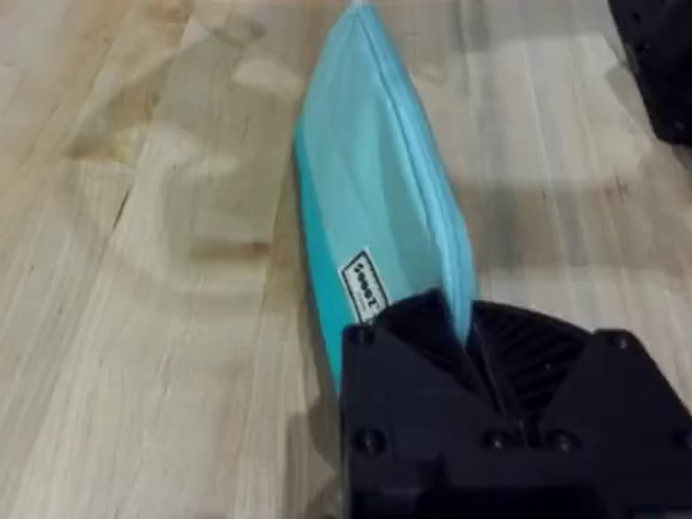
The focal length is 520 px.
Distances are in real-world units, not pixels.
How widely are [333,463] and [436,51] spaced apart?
0.333m

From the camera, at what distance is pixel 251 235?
0.314 meters

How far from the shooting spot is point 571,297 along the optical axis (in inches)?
13.04

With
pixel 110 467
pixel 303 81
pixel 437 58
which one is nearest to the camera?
pixel 110 467

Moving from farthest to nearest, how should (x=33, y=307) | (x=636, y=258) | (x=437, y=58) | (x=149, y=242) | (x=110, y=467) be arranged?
(x=437, y=58)
(x=636, y=258)
(x=149, y=242)
(x=33, y=307)
(x=110, y=467)

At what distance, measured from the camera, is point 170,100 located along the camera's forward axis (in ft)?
1.175

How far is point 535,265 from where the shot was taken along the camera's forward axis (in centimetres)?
33.9

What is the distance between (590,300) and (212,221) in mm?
239

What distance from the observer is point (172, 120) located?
1.147 feet

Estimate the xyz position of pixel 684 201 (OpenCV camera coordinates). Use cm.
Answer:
(24.9, -4.3, 39.4)

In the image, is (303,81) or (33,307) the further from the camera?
(303,81)

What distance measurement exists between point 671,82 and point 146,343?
464 millimetres

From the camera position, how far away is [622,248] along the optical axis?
0.359 metres

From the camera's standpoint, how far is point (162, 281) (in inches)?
11.39

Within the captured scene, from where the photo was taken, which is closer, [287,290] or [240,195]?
[287,290]

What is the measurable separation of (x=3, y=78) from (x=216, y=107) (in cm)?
14.0

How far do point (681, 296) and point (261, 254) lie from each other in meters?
0.272

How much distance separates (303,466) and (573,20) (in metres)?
0.462

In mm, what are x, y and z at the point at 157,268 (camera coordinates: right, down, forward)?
(-106, 5, 293)

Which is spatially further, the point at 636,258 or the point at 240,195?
the point at 636,258

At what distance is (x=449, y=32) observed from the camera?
449 millimetres

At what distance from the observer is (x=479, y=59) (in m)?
0.438

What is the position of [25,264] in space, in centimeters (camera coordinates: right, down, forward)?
(-17.4, 0.3, 28.1)
